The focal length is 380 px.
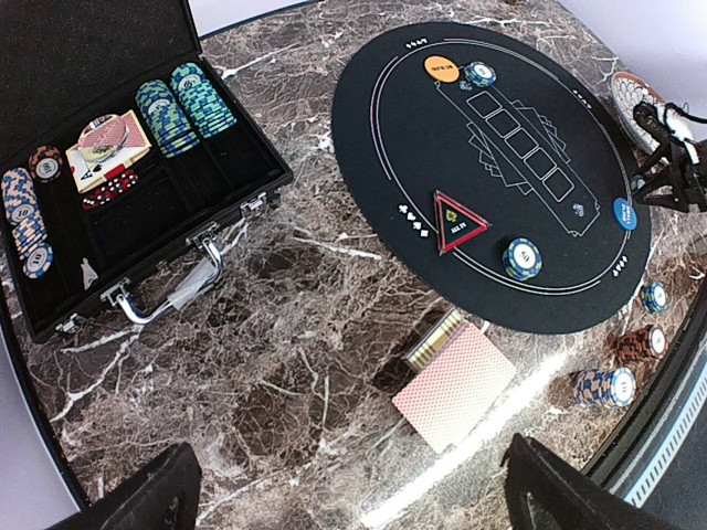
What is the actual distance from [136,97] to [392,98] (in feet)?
0.98

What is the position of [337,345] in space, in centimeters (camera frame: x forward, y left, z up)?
(33.1, 0.6, -7.0)

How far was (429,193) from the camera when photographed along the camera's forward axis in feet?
1.27

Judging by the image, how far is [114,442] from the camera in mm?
276

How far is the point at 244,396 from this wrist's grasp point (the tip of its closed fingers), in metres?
0.24

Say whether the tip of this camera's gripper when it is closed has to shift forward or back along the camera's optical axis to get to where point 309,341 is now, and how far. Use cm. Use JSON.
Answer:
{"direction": "forward", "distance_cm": 23.7}

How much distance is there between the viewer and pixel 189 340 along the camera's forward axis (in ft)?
1.03

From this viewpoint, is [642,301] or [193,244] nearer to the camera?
[193,244]

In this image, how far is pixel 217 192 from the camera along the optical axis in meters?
0.34

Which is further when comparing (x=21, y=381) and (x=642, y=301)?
(x=642, y=301)

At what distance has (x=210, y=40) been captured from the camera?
42.9 cm

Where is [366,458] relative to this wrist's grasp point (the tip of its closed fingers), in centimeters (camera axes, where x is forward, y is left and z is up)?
(21.0, -1.7, -11.4)

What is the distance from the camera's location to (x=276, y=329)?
32.9 cm

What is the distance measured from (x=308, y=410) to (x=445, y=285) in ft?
0.57

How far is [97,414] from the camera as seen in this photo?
281 millimetres

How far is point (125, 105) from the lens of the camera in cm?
34.9

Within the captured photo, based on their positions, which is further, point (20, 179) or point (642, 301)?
point (642, 301)

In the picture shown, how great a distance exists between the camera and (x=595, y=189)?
43.1cm

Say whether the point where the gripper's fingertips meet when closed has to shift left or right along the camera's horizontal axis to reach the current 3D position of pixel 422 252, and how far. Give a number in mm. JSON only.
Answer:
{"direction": "right", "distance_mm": 75}

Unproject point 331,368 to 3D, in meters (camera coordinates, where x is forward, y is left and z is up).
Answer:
(0.324, 0.010, -0.089)

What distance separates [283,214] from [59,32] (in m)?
0.32

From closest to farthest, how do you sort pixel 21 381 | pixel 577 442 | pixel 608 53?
pixel 21 381 < pixel 577 442 < pixel 608 53

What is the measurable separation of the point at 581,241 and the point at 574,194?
0.07 m

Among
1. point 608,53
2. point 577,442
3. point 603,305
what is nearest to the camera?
point 577,442

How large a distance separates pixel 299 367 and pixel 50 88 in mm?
393

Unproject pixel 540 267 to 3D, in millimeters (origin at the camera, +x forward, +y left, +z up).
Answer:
(380, -217, -1)

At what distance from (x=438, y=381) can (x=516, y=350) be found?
11.1 cm
